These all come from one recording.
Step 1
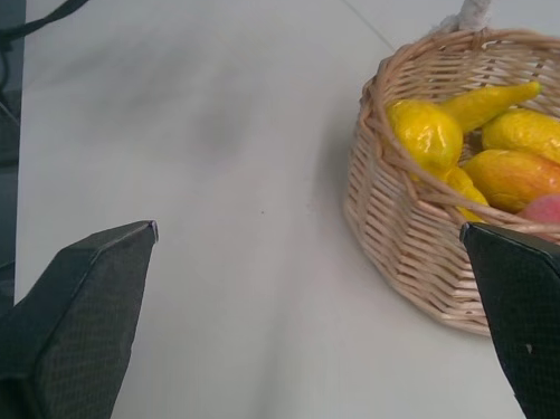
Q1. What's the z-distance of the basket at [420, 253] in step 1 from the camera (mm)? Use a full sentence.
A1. The basket at [420, 253] in step 1 sits 247 mm from the camera.

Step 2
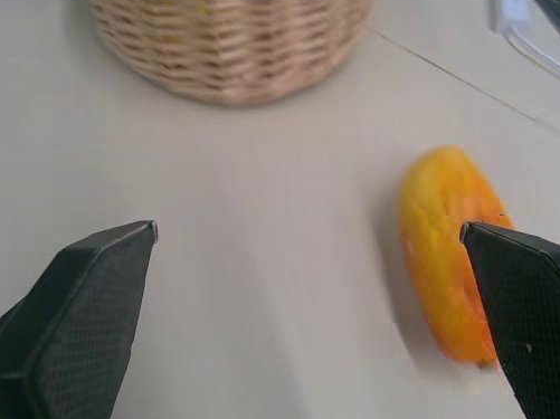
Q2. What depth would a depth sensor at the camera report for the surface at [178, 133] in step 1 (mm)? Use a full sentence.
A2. The distance between the camera and the surface at [178, 133] in step 1 comes out to 382 mm.

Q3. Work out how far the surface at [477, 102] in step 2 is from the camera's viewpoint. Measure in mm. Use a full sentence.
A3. In camera coordinates, the surface at [477, 102] in step 2 has a depth of 315 mm.

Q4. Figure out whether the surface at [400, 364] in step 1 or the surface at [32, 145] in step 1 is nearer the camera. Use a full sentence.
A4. Of the surface at [32, 145] in step 1 and the surface at [400, 364] in step 1, nearest the camera position is the surface at [400, 364] in step 1.

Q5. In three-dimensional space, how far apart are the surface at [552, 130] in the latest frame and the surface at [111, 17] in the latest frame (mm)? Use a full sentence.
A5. The distance separating the surface at [552, 130] in the latest frame and the surface at [111, 17] in the latest frame is roughly 300 mm.

